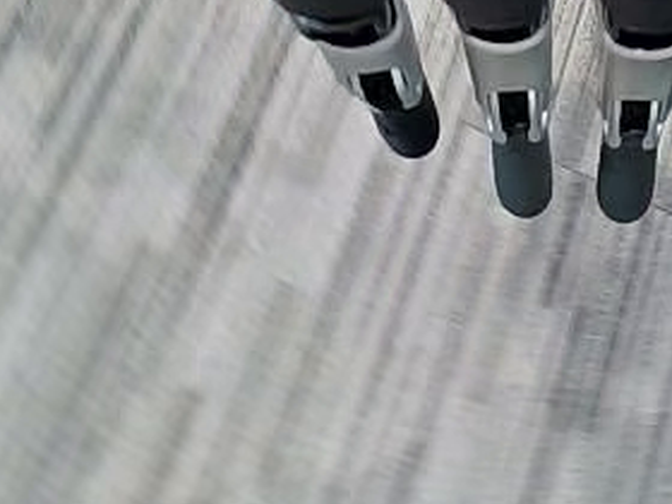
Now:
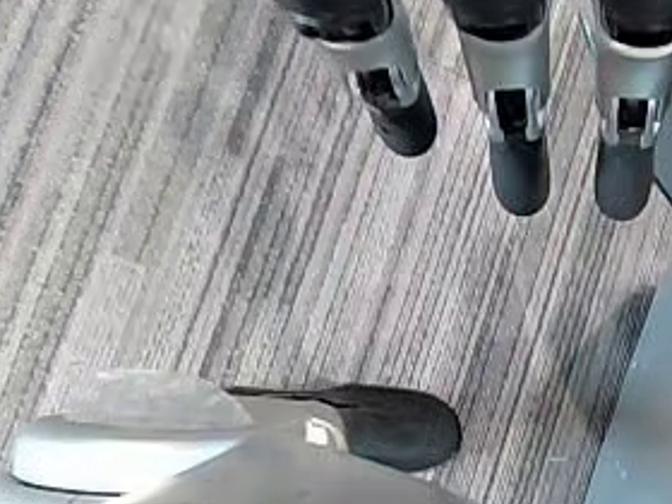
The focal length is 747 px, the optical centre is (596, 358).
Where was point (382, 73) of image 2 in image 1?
on the gripper
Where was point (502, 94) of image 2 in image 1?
on the gripper
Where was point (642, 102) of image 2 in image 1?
on the gripper
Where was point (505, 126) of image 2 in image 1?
on the gripper
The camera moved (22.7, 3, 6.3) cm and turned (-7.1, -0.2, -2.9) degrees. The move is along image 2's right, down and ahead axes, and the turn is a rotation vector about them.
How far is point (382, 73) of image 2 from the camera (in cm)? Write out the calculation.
Match in image 1: it moves with the camera, so can't triangulate
Estimated depth: about 14.7 cm
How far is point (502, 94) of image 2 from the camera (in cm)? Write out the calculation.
Match in image 1: it moves with the camera, so can't triangulate
Estimated depth: about 15.3 cm
